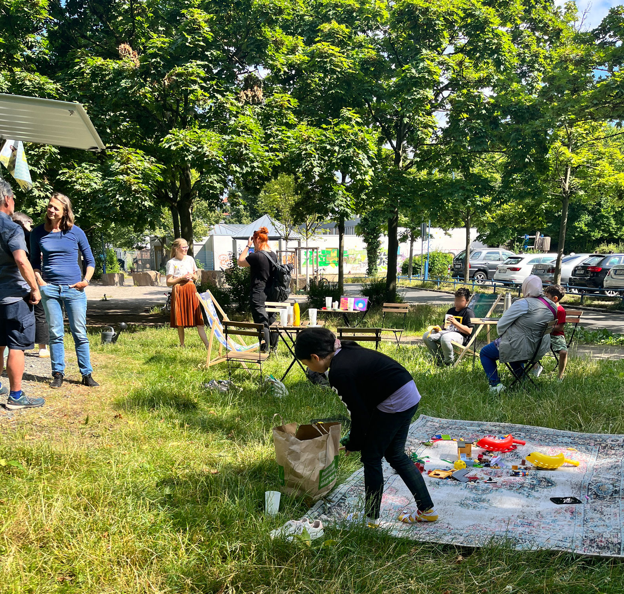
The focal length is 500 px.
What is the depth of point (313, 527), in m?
3.04
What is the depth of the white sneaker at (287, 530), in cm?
302.1
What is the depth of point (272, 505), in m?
3.32
